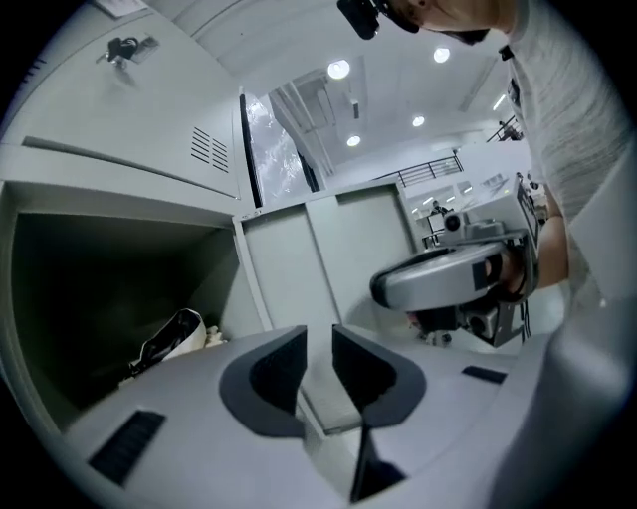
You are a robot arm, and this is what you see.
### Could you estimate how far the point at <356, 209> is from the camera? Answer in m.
0.207 meters

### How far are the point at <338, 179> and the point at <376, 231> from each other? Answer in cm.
464.9 centimeters

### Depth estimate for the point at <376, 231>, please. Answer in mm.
208 millimeters

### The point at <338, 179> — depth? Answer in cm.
423.4 centimeters

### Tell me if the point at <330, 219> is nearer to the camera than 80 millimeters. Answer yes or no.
no

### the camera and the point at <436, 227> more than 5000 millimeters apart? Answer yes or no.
no

